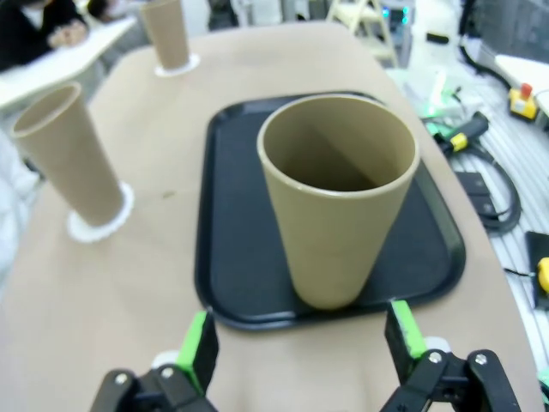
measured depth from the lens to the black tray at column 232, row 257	30 centimeters.
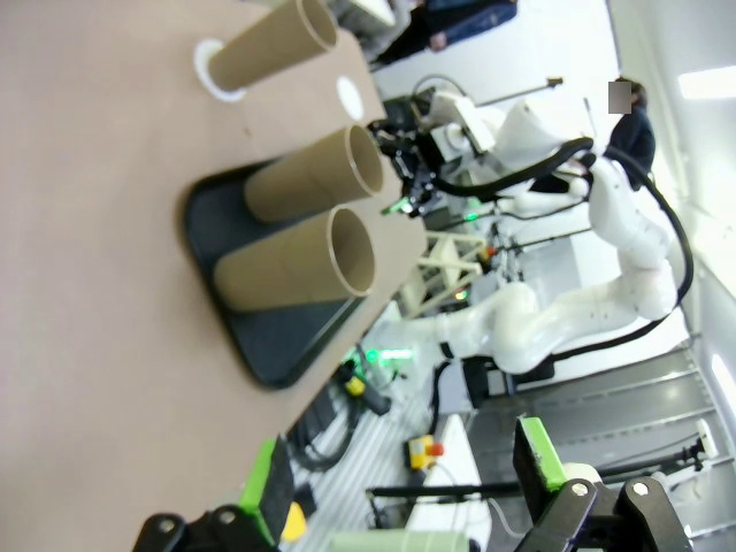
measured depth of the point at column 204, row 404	39 centimeters.
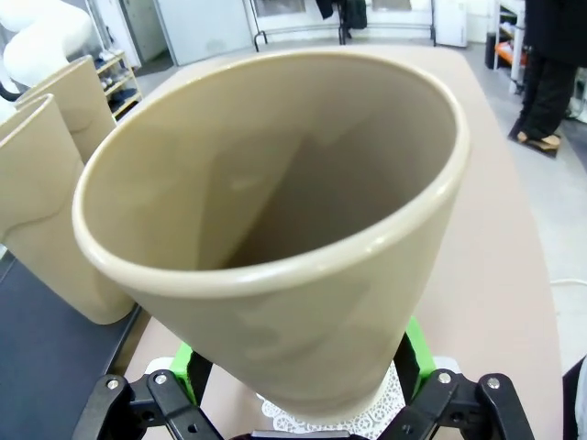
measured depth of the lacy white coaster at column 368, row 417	16 centimeters.
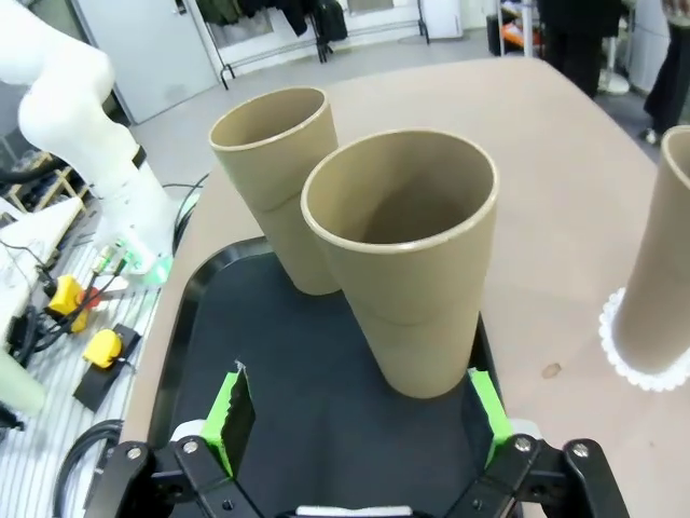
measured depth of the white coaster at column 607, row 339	25 centimeters.
